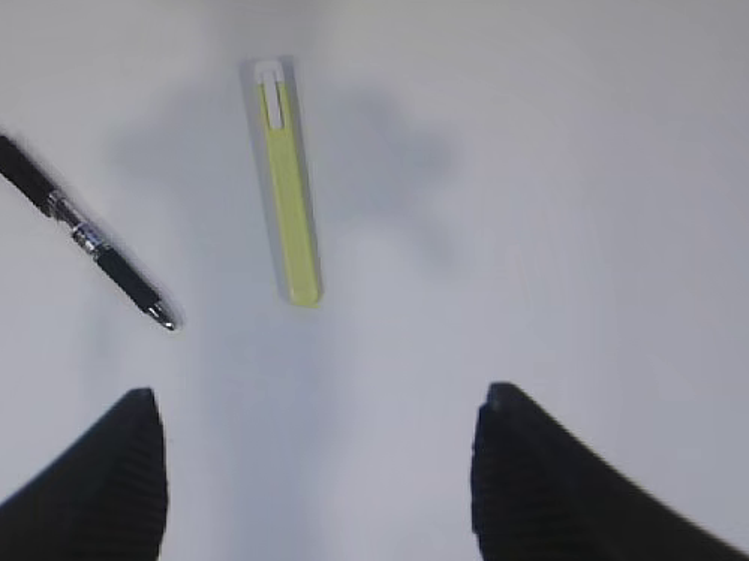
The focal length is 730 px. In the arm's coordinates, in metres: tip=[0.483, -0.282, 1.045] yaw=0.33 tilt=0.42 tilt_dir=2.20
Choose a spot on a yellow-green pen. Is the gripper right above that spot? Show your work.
Yellow-green pen: at (285, 169)
Going straight down, the gripper lands at: (368, 287)
Gap right in the image ≈ -0.043 m
Gap up in the image ≈ 0.061 m
Image right, in the arm's axes = (cos(yaw), sin(yaw)) = (cos(0.33), sin(0.33)) = (0.946, 0.324)
Image up, in the arm's axes = (-sin(yaw), cos(yaw)) = (-0.324, 0.946)
Move = gap right · image right + gap up · image up = -0.043 · (0.946, 0.324) + 0.061 · (-0.324, 0.946) = (-0.060, 0.044) m
New position = tip + move = (0.483, -0.282) + (-0.060, 0.044) = (0.423, -0.238) m
Length of the move = √((-0.060)² + 0.044²) = 0.074 m
Lined up (within 0.02 m)? 0.074 ≥ 0.02, so no
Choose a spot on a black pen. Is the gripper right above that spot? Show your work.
Black pen: at (9, 160)
Going straight down, the gripper lands at: (368, 287)
Gap right in the image ≈ -0.190 m
Gap up in the image ≈ 0.067 m
Image right, in the arm's axes = (cos(yaw), sin(yaw)) = (cos(0.33), sin(0.33)) = (0.946, 0.324)
Image up, in the arm's axes = (-sin(yaw), cos(yaw)) = (-0.324, 0.946)
Move = gap right · image right + gap up · image up = -0.190 · (0.946, 0.324) + 0.067 · (-0.324, 0.946) = (-0.201, 0.002) m
New position = tip + move = (0.483, -0.282) + (-0.201, 0.002) = (0.282, -0.280) m
Length of the move = √((-0.201)² + 0.002²) = 0.201 m
Lined up (within 0.02 m)? 0.201 ≥ 0.02, so no
